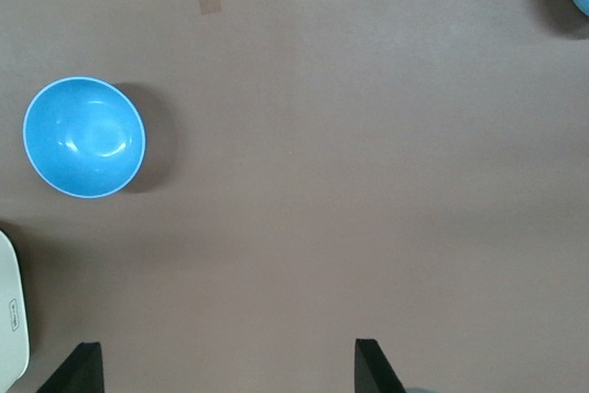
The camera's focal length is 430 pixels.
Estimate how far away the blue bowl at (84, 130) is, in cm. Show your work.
True size ≈ 13.4 cm
Edge pixels: (84, 77), (84, 197)
Size in pixels = 197 − 77 = 120 px
Distance from the camera = focal length × true size / size in pixels = 430 × 13.4 / 120 = 48.0 cm
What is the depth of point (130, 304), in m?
0.57
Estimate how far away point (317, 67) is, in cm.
50.9
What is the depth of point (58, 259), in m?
0.56
